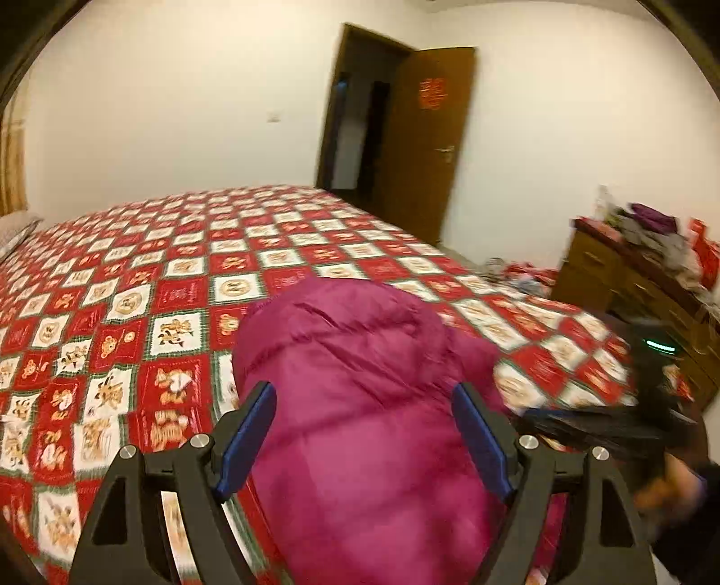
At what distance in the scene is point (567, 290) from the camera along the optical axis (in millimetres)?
1021

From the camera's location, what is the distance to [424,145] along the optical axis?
205.9 cm

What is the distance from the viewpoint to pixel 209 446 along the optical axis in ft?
0.22

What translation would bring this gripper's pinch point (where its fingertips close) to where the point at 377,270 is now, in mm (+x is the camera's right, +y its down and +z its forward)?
(27, -114, 392)

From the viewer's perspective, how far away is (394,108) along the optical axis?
7.109ft

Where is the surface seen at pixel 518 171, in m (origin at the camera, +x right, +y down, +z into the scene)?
(1.060, -0.962, 1.519)

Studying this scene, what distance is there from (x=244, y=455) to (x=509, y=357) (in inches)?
14.75

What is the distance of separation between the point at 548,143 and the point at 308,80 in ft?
5.85

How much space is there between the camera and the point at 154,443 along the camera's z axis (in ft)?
0.57

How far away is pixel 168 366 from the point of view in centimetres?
24.8

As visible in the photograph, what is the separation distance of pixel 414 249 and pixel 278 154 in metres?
1.75

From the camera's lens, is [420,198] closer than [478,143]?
No

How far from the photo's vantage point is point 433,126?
6.274 feet

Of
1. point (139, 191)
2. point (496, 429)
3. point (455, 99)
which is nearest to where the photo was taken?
point (496, 429)

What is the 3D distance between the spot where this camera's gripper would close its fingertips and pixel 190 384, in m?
0.21

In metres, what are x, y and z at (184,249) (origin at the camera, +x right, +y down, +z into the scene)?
(-0.378, -0.134, 0.493)

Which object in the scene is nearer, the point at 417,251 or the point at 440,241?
the point at 417,251

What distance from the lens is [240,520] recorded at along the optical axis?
147 millimetres

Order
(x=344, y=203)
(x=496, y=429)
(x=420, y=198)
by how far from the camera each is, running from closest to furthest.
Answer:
(x=496, y=429)
(x=344, y=203)
(x=420, y=198)

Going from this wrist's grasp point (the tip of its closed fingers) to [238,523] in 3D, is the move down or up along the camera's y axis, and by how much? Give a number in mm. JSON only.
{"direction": "down", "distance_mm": 118}

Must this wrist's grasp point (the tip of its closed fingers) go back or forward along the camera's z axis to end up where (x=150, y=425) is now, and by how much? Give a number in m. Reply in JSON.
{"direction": "forward", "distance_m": 0.056}

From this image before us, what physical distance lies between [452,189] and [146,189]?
2.33 meters

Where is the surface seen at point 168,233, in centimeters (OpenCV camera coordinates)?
(-49.0, -19.8, 55.7)

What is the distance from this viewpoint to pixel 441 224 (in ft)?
7.25

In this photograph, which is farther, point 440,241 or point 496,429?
point 440,241

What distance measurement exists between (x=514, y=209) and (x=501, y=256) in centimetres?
35.9
